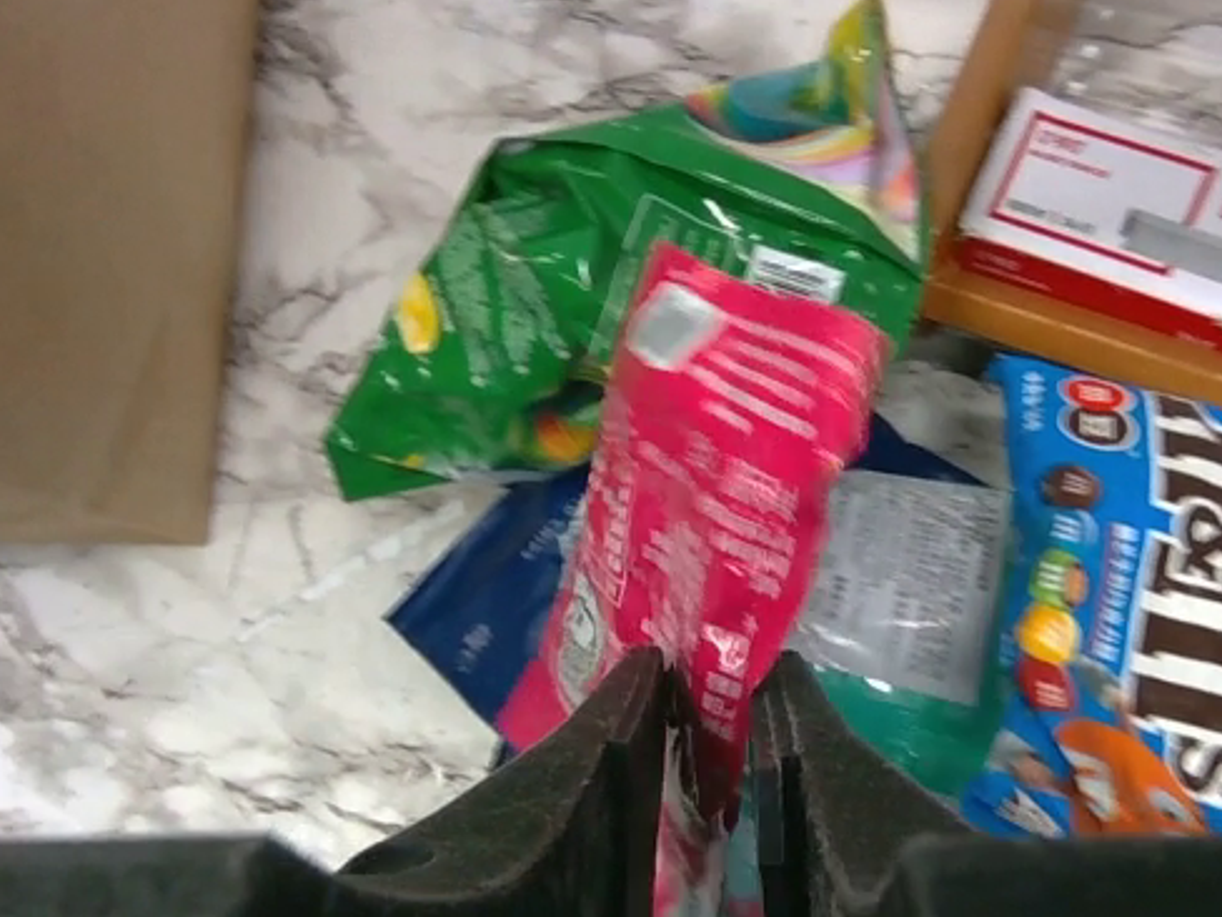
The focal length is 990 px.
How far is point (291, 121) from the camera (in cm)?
33.3
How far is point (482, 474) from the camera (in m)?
0.237
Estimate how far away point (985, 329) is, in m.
0.225
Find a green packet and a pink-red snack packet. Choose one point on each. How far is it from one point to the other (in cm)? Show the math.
Green packet: pixel (780, 176), depth ≈ 19.6 cm
Pink-red snack packet: pixel (739, 384), depth ≈ 12.9 cm
Offset in the image plane ≈ 5.3 cm
Depth offset = 19.6 - 12.9 = 6.7 cm
Distance = √(offset in the image plane² + depth offset²) = √(5.3² + 6.7²) = 8.5 cm
